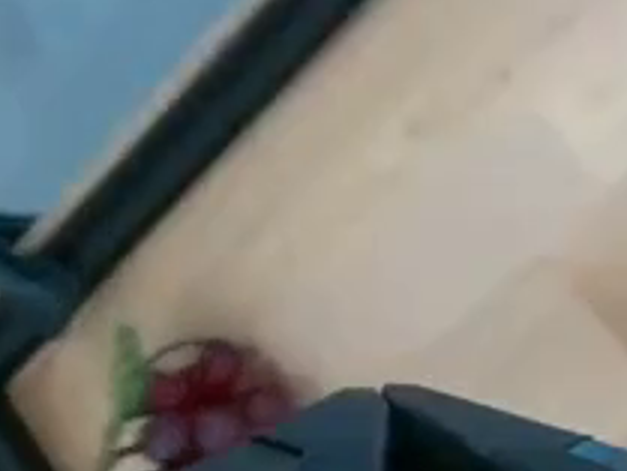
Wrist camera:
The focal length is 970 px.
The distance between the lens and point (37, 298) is 34.2 centimetres.
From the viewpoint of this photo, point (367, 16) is 33.3 centimetres away.
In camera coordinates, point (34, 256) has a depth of 35.4 centimetres.
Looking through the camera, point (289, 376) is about 33.6 centimetres away.
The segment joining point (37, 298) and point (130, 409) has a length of 5.2 centimetres.
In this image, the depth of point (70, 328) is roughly 36.5 centimetres.
